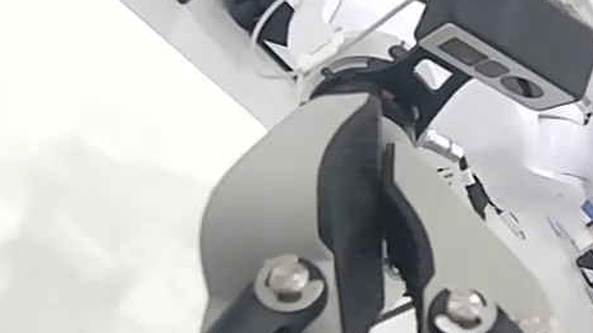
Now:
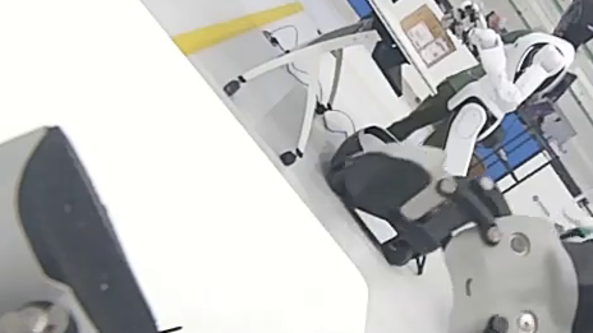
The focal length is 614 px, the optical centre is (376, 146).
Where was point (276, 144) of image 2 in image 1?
out of view
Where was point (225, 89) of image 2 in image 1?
out of view
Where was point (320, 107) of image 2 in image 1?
out of view
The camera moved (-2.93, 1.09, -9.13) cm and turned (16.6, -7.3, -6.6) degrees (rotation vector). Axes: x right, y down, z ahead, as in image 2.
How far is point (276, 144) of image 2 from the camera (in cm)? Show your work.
Match in image 1: out of view, so can't triangulate
Depth by eye ≈ 288.3 cm
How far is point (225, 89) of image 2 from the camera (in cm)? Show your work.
Match in image 1: out of view, so can't triangulate
Depth by eye ≈ 273.2 cm
